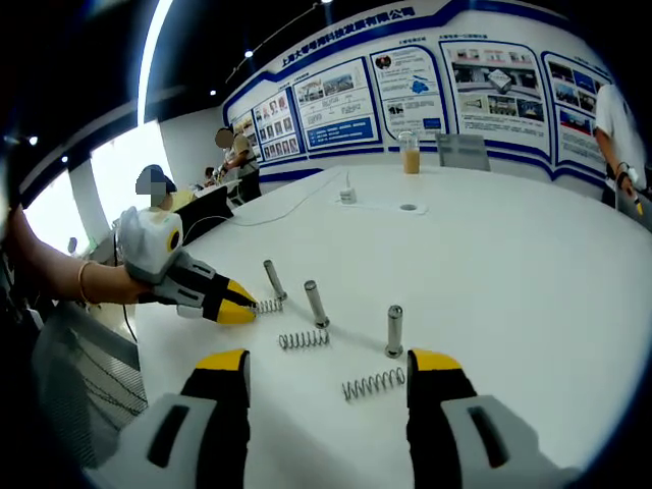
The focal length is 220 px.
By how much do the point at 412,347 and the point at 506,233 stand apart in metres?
0.31

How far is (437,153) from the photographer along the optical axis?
5.794 ft

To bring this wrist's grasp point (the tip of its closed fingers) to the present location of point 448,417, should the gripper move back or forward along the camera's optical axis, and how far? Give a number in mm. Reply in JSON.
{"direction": "back", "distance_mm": 86}

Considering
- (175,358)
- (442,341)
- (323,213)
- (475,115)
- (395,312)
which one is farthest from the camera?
(475,115)

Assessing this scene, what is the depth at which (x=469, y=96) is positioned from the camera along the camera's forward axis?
1.21 m

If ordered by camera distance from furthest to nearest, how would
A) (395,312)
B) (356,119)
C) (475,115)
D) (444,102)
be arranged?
(356,119)
(444,102)
(475,115)
(395,312)

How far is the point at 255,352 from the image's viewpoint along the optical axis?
20.7cm

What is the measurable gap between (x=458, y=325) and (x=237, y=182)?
94.97 inches

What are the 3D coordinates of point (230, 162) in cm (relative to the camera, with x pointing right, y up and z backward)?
(-109.4, 98.8, -204.4)

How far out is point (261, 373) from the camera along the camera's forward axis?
0.18m

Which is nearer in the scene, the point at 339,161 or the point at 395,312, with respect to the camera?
the point at 395,312

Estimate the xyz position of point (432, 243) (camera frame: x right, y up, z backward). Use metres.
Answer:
(0.169, 0.013, -0.324)

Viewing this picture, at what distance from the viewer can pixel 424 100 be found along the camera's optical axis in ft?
5.00

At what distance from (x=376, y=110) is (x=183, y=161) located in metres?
3.89

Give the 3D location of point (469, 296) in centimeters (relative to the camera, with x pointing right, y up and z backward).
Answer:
(16.5, -5.3, -21.1)

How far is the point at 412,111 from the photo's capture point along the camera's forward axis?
1.68 m

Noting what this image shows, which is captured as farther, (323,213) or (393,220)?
(323,213)

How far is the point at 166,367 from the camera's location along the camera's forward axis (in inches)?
7.38

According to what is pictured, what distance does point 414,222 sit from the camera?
0.40 m

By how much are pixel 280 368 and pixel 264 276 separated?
17.9 centimetres

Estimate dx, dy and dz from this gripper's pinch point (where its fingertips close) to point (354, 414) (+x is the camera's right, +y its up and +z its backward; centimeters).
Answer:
(1.5, -6.8, -1.0)

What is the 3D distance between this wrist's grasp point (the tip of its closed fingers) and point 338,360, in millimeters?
73

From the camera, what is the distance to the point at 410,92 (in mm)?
1556

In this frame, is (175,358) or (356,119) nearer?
(175,358)

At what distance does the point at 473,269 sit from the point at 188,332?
411 millimetres

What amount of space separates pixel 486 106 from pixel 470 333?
208.1cm

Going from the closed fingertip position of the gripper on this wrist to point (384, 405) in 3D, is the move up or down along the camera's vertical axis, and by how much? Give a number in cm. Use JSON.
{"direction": "down", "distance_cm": 6.2}
